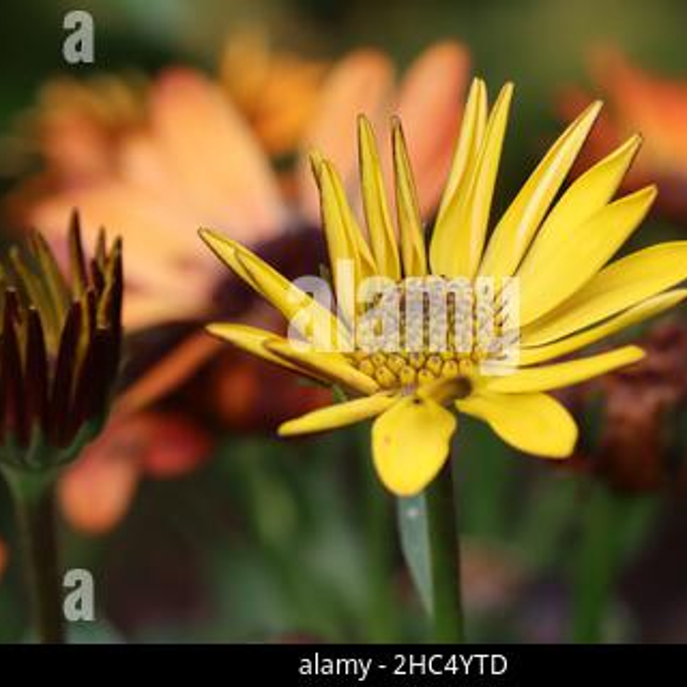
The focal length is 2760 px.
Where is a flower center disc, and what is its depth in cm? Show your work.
Location: (430, 329)
Edge pixels: (355, 346), (509, 310)
Span in the image = √((509 − 355)² + (346 − 310)²) = 158 px
True span ≈ 1.6 cm
Distance = focal length × true span / span in the image = 2760 × 1.6 / 158 = 27.9 cm
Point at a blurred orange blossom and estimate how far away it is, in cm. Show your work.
Location: (224, 185)
Edge pixels: (61, 499), (353, 52)
Span in the image = √((353 − 61)² + (499 − 52)²) = 534 px
True span ≈ 6.8 cm
Distance = focal length × true span / span in the image = 2760 × 6.8 / 534 = 35.1 cm
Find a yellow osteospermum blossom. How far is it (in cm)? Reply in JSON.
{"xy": [469, 297], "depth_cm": 27.4}
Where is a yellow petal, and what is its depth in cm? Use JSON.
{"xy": [623, 286], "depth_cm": 25.7}
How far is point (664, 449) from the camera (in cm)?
30.4
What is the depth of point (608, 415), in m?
0.303
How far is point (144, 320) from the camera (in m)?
0.322
